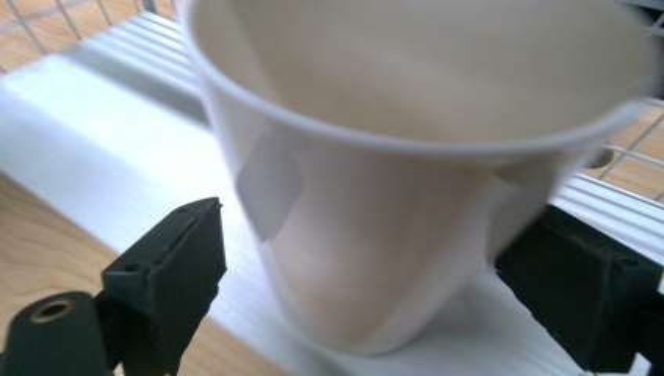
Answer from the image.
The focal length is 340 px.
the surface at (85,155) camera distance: 17.1 cm.
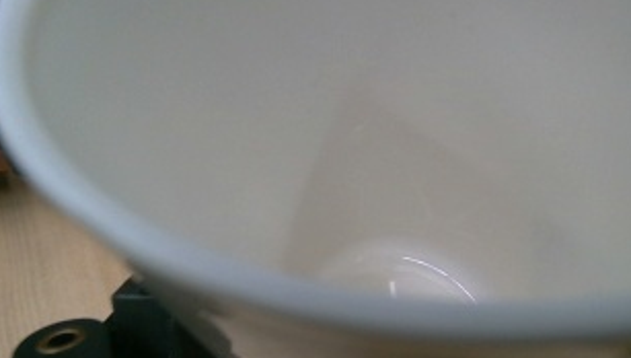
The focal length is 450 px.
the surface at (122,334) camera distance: 7.0 cm.
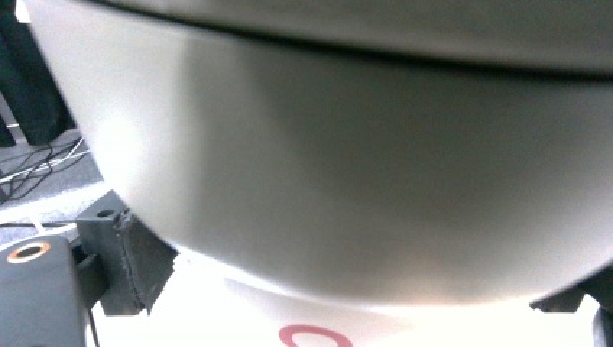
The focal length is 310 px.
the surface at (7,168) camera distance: 147.0 cm.
